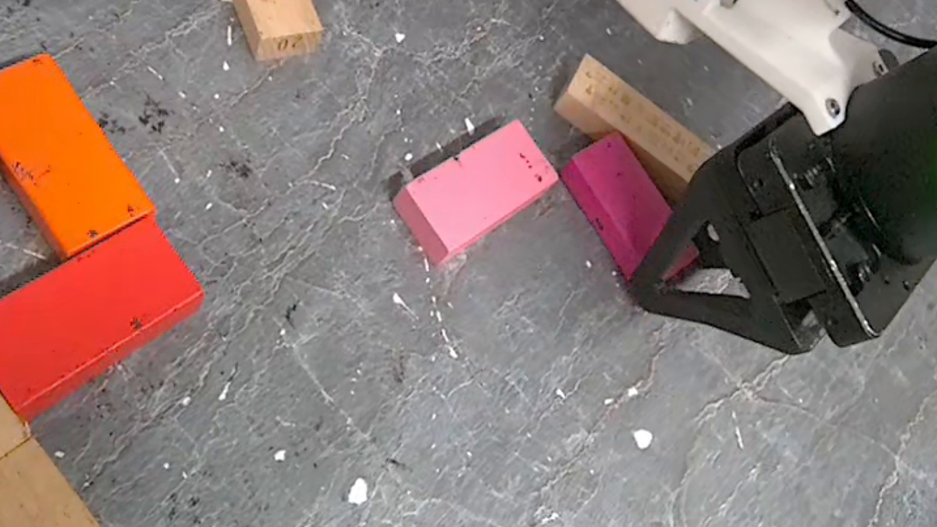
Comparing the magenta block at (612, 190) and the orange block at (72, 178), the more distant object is the magenta block.
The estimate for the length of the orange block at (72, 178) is 5.9 cm.
